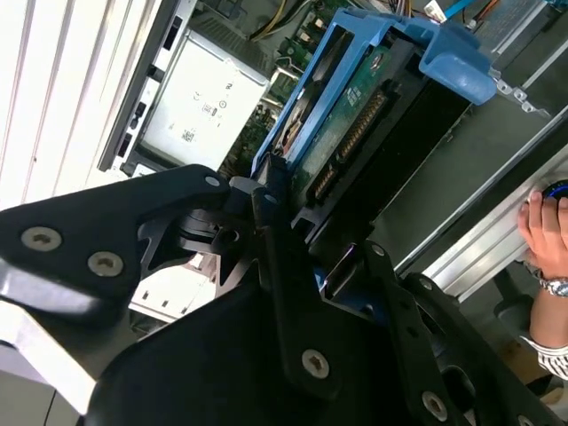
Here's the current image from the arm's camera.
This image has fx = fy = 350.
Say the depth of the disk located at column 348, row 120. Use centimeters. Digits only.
12.0
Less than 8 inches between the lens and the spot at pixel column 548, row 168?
No.
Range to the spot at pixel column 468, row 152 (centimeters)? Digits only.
41.9
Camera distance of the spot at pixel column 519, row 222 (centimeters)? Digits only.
55.5
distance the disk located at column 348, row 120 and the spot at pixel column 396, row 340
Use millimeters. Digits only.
73
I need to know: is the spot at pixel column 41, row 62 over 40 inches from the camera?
No.
